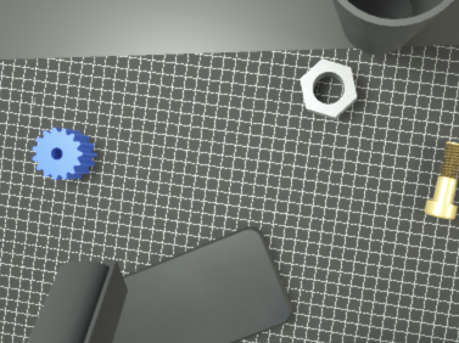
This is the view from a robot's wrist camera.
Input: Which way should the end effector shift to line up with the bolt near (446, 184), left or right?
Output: Hmm, right.
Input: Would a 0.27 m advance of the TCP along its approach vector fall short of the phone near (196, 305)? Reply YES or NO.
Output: NO
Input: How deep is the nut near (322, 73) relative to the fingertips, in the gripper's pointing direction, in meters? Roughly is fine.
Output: Around 0.21 m forward.
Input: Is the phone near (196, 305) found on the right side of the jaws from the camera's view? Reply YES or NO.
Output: NO
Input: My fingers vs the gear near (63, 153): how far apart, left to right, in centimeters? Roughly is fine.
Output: Just about 15 cm left.
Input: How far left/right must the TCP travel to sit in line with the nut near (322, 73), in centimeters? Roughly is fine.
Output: Around 2 cm right.
